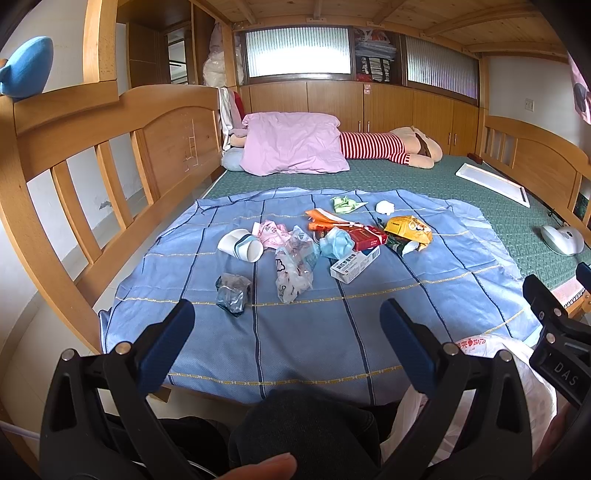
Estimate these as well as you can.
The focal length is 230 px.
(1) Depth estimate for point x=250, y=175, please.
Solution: 103.4 cm
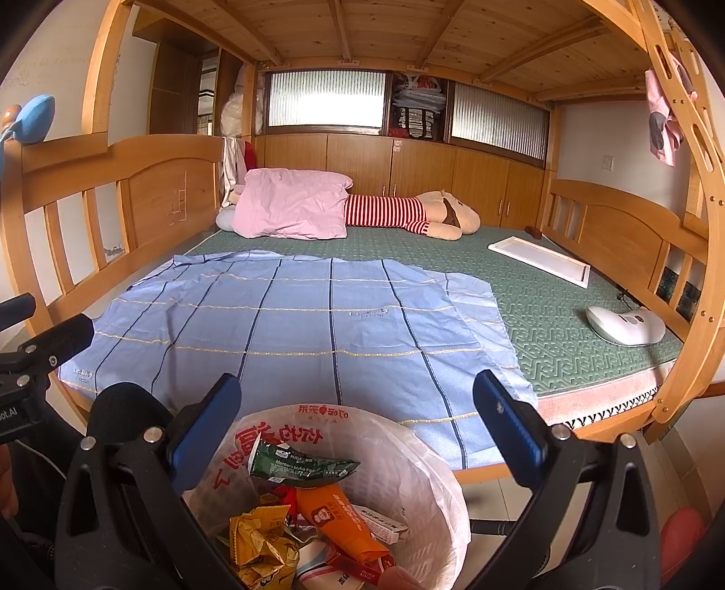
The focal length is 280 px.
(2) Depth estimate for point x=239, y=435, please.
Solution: 27.4 cm
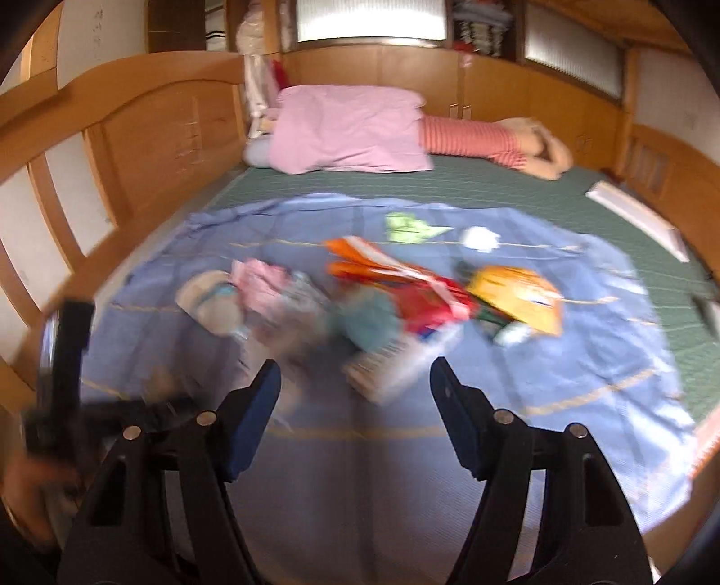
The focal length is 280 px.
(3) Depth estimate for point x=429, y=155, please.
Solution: 88.9 cm
